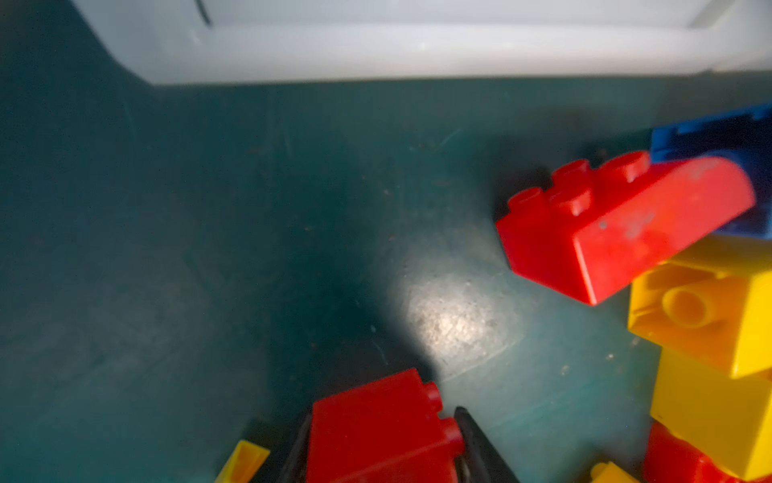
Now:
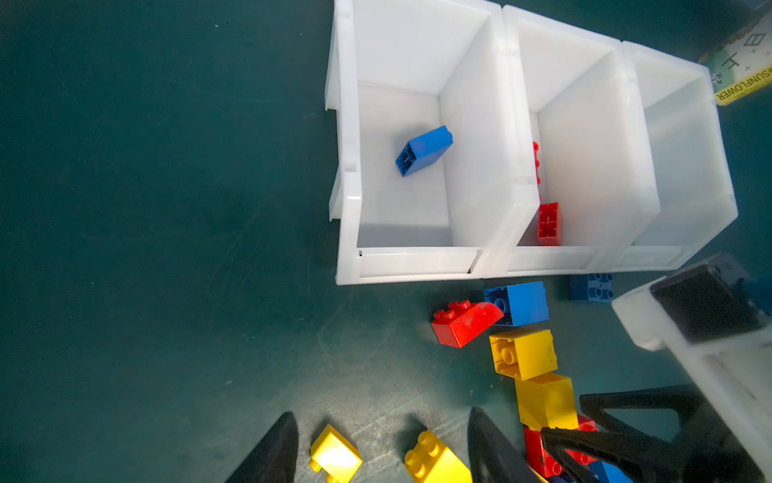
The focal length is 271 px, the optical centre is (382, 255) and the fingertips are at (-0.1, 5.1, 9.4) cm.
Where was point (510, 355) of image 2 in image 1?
[703, 307]
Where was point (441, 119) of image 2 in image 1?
out of view
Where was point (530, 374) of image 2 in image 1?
[763, 362]
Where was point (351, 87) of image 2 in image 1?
out of view
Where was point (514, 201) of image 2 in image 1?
out of view
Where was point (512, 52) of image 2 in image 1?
out of view
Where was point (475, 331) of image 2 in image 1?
[650, 256]
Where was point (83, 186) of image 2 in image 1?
out of view
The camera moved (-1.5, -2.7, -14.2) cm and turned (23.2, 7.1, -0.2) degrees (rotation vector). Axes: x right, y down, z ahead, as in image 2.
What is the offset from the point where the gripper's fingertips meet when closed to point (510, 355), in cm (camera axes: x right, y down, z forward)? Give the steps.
Same point in image 1: (703, 307)
Lens distortion: small
Without the rotation = (703, 307) rotated by (-23.2, -7.1, 0.2) degrees = (675, 422)
Parallax in x = 675 − 510 = 165 px
Pixels from centre = 675 − 382 = 293 px
Depth = (focal length × move right − pixels from centre × move ahead) ÷ parallax = (271 × (-1.5) − 293 × (-14.2)) ÷ 165 = (-406.5 − (-4160.6)) ÷ 165 = 3754.1 ÷ 165 = 22.8 cm
Right of the camera ≈ 10.8 cm
Down from the camera ≈ 7.8 cm
From the fingertips = (right, down, depth) − fingertips = (10.8, 7.8, 22.8) − (-0.1, 5.1, 9.4) = (10.9, 2.7, 13.4) cm
Would the fingertips close on that exact spot? no
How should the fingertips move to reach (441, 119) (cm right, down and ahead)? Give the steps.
Same point in image 1: out of view, so can't triangulate
Depth ≈ 25.2 cm
Right of the camera ≈ 5.5 cm
Down from the camera ≈ -11.8 cm
From the fingertips = (right, down, depth) − fingertips = (5.5, -11.8, 25.2) − (-0.1, 5.1, 9.4) = (5.6, -16.9, 15.8) cm
Would the fingertips close on that exact spot? no
